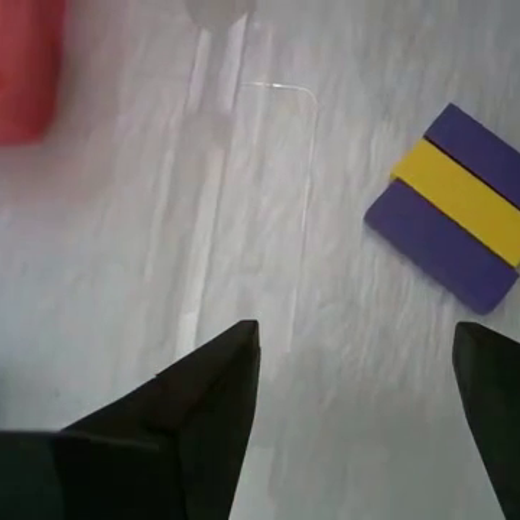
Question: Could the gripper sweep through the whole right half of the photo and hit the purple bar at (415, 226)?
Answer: Yes.

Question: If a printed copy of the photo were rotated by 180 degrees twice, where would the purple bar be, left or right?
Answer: Right.

